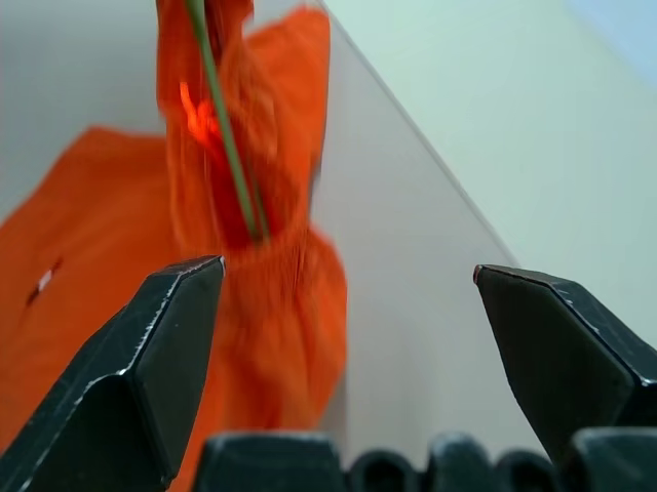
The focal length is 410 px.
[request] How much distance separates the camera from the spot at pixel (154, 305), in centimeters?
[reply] I'd say 6.8 centimeters.
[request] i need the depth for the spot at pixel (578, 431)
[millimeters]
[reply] Depth: 66 millimeters.
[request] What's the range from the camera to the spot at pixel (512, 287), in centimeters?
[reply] 8.7 centimeters, roughly.
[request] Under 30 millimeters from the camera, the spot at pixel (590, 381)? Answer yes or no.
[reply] no
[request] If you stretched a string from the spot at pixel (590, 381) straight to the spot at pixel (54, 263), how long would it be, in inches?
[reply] ~10.6 inches
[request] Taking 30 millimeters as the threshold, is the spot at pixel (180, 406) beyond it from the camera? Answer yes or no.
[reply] yes
